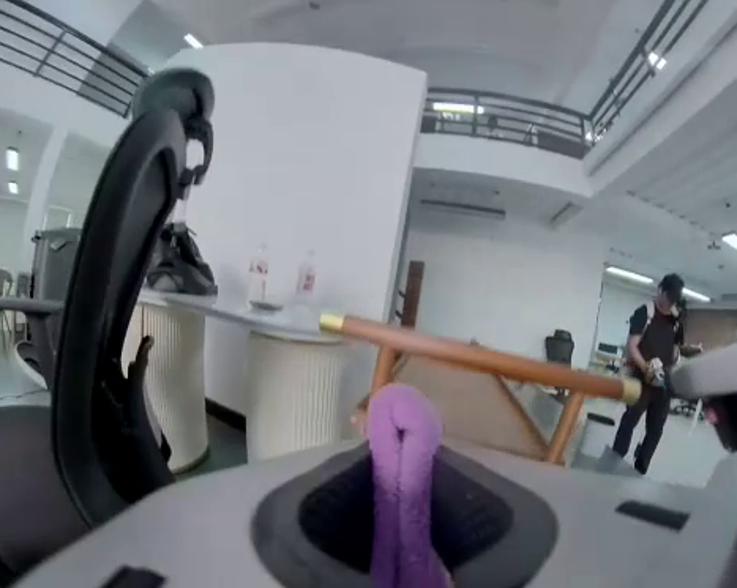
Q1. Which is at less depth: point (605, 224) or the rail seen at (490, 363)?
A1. rail seen at (490, 363)

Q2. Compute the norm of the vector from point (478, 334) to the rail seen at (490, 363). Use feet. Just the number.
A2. 11.0

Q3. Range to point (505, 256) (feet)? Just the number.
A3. 10.3

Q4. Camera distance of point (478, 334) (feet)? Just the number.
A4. 10.4

